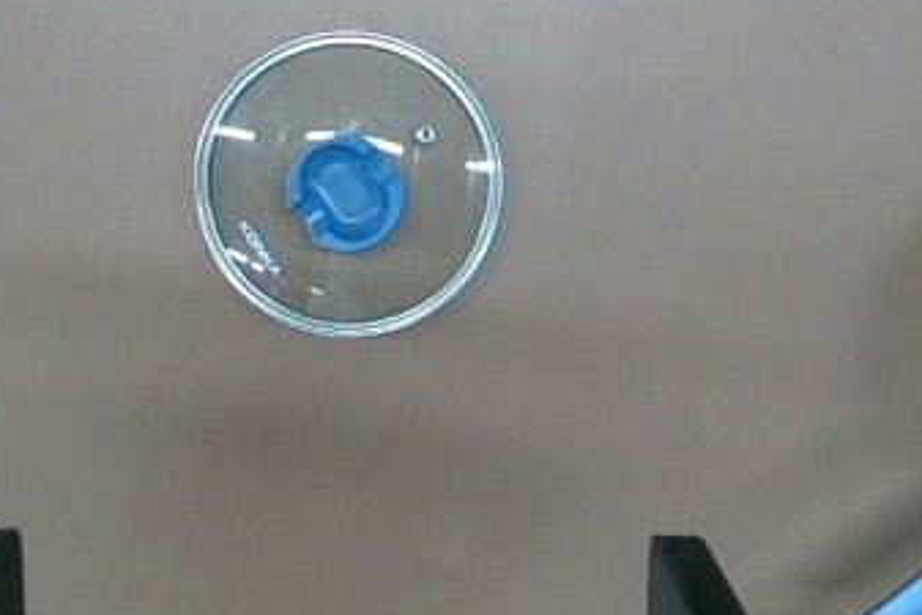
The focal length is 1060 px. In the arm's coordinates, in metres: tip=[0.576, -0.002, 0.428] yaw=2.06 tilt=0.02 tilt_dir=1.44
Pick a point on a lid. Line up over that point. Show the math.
Lid: pixel (348, 187)
Where the gripper would land: (378, 201)
Error right in the picture ~ -0.015 m
Error up in the picture ~ 0.007 m
Picture right, in the arm's axes = (cos(yaw), sin(yaw)) = (cos(2.06), sin(2.06)) = (-0.470, 0.883)
Picture up, in the arm's axes = (-sin(yaw), cos(yaw)) = (-0.883, -0.470)
Move = error right * picture right + error up * picture up = -0.015 * (-0.470, 0.883) + 0.007 * (-0.883, -0.470) = (0.001, -0.017) m
Goal = tip + move = (0.576, -0.002) + (0.001, -0.017) = (0.577, -0.019) m
Length of the move = sqrt(0.001**2 + (-0.017)**2) = 0.017 m
Lined up before the move (within 0.02 m)? 0.017 < 0.02, so yes
